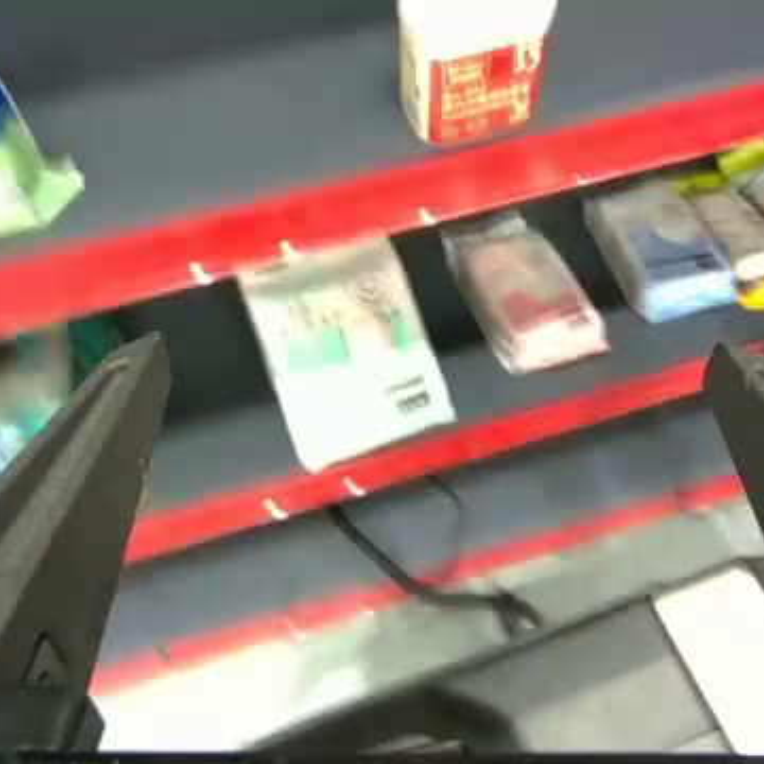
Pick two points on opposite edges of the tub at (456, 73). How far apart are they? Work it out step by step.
Actual size ≈ 8.5 cm
Edge pixels: (400, 73), (542, 73)
Size in the image = 542 − 400 = 142 px
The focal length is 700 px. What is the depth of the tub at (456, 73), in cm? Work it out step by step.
Distance from the camera = focal length × actual size / size in the image = 700 × 8.5 / 142 = 41.9 cm
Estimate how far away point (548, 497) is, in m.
1.138
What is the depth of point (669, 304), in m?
0.860
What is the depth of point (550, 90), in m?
0.452
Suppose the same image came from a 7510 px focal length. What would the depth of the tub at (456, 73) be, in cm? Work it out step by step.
Distance from the camera = focal length × actual size / size in the image = 7510 × 8.5 / 142 = 449.5 cm
